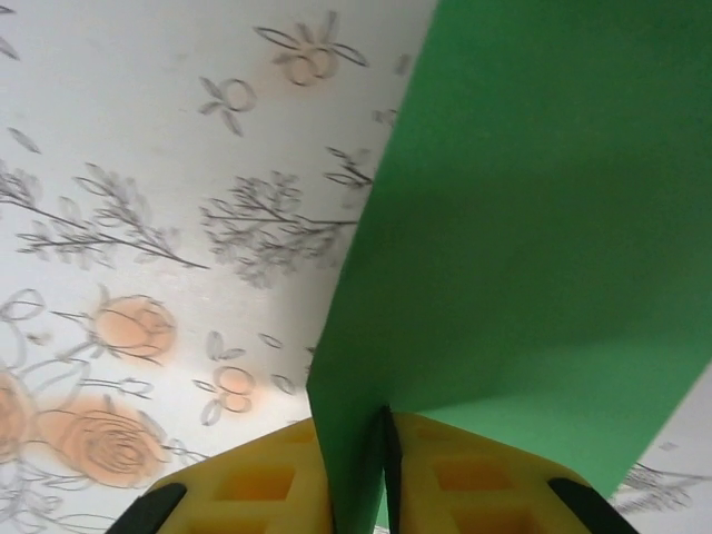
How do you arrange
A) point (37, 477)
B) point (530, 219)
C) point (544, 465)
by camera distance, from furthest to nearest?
point (37, 477) > point (530, 219) > point (544, 465)

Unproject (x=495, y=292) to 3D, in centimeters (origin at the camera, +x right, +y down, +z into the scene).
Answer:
(2.9, 0.5, 9.3)

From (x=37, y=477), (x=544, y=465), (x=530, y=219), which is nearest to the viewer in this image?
(x=544, y=465)

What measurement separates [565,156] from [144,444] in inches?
4.78

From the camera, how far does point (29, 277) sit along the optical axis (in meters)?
0.096

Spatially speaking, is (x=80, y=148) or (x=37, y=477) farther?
(x=37, y=477)

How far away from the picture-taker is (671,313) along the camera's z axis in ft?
0.308

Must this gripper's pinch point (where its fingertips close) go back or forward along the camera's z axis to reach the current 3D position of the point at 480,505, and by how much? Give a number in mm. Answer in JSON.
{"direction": "back", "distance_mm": 36}

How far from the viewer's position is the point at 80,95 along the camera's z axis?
0.081m

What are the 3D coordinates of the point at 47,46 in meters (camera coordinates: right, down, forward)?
(-0.057, -0.040, 0.078)

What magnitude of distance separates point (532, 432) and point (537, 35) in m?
0.087

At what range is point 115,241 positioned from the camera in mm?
92

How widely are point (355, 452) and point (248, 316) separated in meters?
0.037

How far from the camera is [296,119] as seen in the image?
0.082 m

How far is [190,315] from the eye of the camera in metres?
0.098

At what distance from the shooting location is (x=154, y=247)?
92 millimetres

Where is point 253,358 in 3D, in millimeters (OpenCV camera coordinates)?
(-25, 22, 102)

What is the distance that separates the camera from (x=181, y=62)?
0.259 feet

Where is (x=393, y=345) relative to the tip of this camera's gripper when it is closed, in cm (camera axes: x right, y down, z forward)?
(0.6, -1.8, 0.4)

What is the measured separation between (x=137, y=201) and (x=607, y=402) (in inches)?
4.53

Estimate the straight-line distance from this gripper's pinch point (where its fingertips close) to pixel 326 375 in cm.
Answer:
1.5

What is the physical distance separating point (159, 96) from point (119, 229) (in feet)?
0.096

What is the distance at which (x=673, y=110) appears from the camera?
3.12 inches

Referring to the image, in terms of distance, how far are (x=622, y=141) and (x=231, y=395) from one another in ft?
0.332

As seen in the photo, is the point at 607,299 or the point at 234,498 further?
the point at 607,299

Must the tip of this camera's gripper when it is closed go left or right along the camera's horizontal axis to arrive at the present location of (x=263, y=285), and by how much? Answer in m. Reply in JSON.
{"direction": "left", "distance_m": 0.022}
